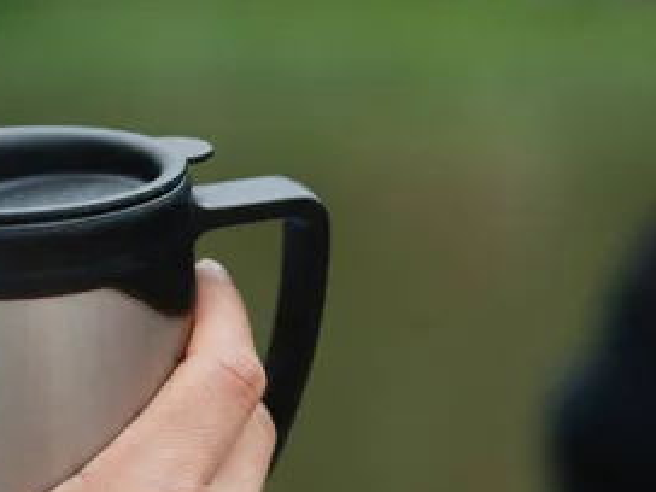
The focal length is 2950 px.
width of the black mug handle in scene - 34 millimeters
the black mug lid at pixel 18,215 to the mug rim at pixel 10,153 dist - 74 millimeters
